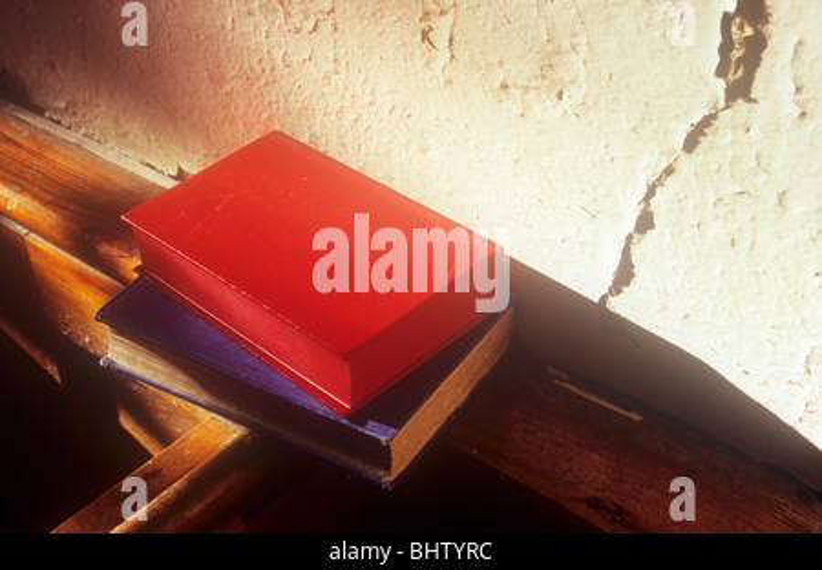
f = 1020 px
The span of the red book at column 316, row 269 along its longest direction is 0.21 m.
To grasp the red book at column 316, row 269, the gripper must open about 0.12 m.
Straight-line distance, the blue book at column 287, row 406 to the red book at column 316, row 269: 0.07 m.
